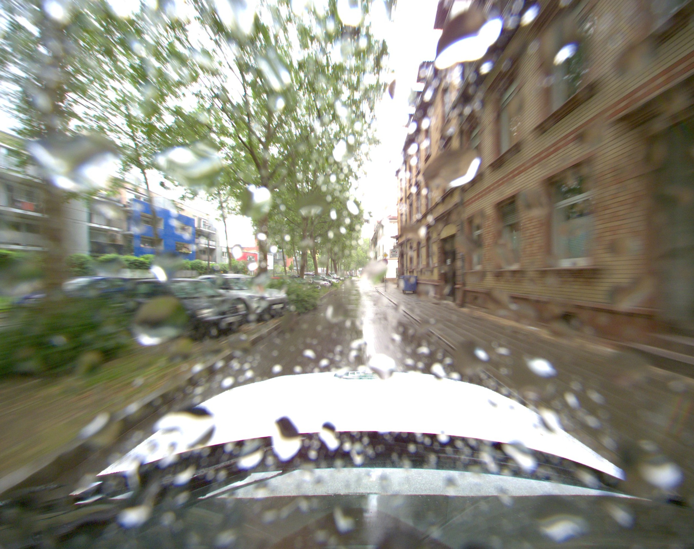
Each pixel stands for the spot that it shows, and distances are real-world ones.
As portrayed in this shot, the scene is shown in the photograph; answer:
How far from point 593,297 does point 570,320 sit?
3.72 ft

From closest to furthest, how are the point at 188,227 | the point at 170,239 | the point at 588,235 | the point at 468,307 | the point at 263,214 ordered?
1. the point at 588,235
2. the point at 468,307
3. the point at 263,214
4. the point at 170,239
5. the point at 188,227

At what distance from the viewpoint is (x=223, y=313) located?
6418mm

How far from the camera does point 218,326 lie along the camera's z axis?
20.9ft

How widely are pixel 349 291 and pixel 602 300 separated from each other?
18.6m

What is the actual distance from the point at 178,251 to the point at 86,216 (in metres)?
13.0

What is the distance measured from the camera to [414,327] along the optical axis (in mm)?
7509

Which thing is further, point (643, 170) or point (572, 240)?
point (572, 240)

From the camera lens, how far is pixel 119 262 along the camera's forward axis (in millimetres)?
24703

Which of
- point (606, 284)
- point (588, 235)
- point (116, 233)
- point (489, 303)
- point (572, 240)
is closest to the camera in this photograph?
point (606, 284)

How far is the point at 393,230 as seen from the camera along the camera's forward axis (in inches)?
1609

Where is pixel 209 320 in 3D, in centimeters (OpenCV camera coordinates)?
(-341, 113, 621)

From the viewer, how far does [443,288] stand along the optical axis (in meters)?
13.5

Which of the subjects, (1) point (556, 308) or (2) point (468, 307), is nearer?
(1) point (556, 308)

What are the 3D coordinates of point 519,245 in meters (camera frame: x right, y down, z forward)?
(4.54, -0.73, 7.02)

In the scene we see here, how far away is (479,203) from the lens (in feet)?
30.6

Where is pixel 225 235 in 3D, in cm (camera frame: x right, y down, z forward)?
(-1256, -366, 2581)

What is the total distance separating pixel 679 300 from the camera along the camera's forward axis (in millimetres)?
3965

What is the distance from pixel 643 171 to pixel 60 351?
362 inches

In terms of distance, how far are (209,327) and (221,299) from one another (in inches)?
28.1

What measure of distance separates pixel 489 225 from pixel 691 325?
5.43 metres

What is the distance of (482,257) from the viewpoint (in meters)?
9.10

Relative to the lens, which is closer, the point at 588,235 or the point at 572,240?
the point at 588,235
